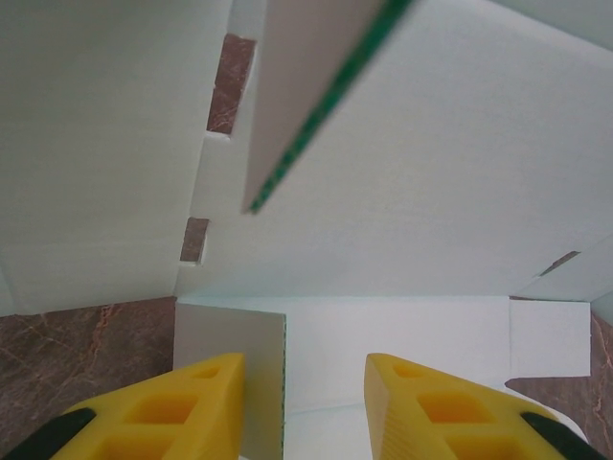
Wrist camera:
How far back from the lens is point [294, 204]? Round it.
about 4 in
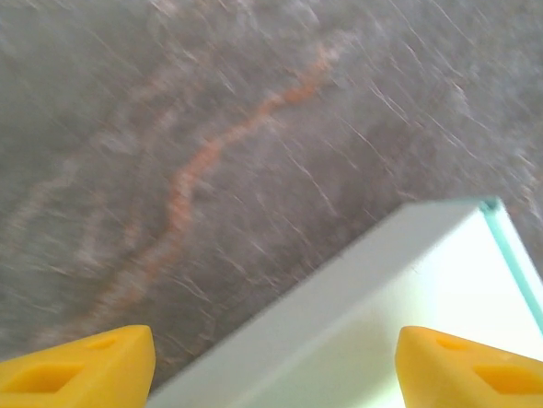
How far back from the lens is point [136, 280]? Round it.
about 5 in
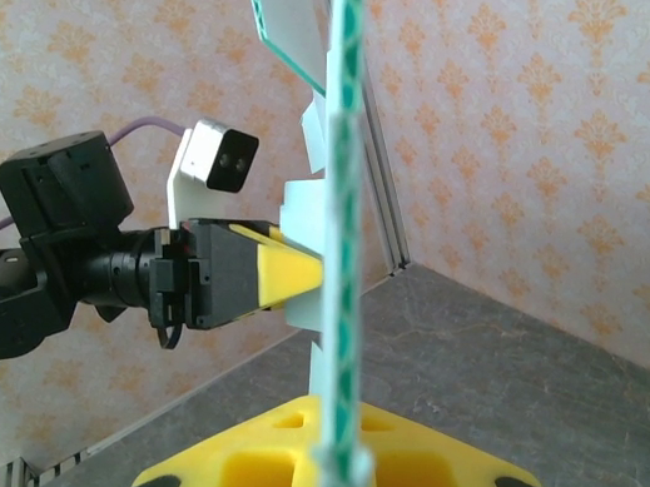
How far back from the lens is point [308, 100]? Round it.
about 32 in
